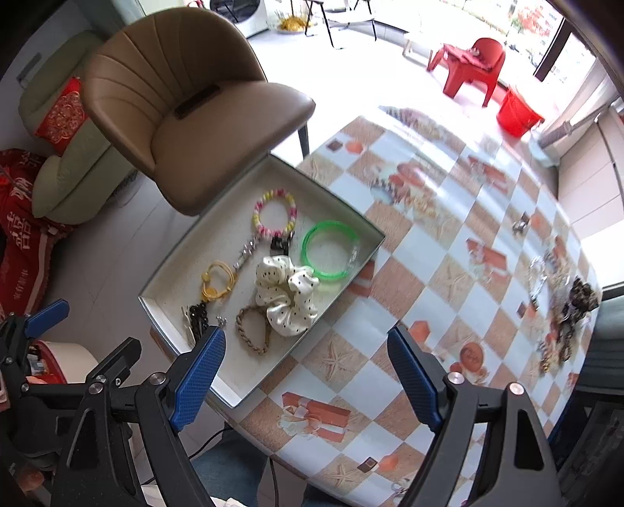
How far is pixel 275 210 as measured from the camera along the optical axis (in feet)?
1.098

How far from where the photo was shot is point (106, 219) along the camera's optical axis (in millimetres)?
1026

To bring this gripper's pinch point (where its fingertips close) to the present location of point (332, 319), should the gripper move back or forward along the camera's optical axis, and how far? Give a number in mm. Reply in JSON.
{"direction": "forward", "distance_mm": 174}

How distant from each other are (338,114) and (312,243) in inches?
42.73

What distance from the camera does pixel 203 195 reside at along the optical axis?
510mm

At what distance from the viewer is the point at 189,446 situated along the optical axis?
0.756m

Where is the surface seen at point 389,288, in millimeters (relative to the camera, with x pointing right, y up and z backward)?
(113, -30, -308)

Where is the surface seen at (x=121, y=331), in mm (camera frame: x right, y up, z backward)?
(-902, -317, -889)

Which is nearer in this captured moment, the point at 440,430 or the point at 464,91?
the point at 440,430

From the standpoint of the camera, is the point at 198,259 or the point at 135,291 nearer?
the point at 198,259

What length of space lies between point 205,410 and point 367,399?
826 millimetres

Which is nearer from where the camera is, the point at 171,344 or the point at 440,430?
the point at 440,430

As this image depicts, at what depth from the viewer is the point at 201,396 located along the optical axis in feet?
0.291

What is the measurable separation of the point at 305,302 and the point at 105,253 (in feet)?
4.311

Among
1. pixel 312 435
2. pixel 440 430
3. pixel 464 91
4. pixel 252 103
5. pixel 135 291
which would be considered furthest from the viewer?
pixel 464 91

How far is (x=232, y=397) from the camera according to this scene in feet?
0.896

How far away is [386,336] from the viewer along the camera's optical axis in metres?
0.294

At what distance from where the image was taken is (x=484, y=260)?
1.003 ft

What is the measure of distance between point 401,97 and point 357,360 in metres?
0.503

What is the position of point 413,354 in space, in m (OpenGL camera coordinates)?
(0.046, -0.038, -0.092)

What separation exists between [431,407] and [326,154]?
37.3cm

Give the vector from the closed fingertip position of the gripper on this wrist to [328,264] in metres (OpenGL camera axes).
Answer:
(0.029, 0.039, -0.184)

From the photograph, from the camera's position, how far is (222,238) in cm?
33.2

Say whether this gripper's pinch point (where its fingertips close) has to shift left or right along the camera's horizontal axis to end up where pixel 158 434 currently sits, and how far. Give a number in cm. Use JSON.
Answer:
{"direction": "left", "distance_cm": 4.7}

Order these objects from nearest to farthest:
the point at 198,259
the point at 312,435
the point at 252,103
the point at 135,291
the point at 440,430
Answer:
the point at 440,430 < the point at 312,435 < the point at 198,259 < the point at 252,103 < the point at 135,291

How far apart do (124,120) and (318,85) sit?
1.135 meters

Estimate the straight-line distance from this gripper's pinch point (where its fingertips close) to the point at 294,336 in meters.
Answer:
0.181
